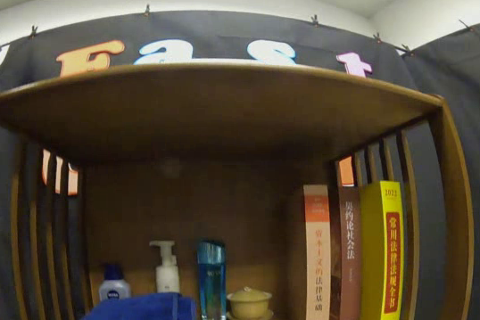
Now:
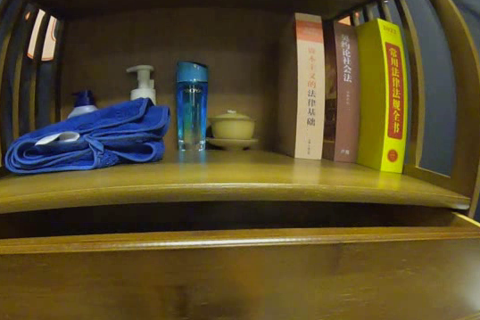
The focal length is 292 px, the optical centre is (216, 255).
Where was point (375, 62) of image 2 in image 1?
[376, 236]
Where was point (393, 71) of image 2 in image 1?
[391, 246]
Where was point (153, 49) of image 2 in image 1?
[172, 219]
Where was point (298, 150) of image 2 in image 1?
out of view
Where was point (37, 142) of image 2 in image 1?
out of view
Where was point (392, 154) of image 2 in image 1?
out of view
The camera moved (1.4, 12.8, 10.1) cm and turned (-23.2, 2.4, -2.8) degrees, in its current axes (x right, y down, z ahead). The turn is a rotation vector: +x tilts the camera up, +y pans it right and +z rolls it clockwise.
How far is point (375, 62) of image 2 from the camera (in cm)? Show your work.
Same point in image 1: (376, 236)
Lens distortion: too large to triangulate
Depth by eye ≈ 26.6 cm
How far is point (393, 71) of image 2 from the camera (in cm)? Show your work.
Same point in image 1: (391, 246)
Lens distortion: too large to triangulate
Depth by eye ≈ 25.3 cm
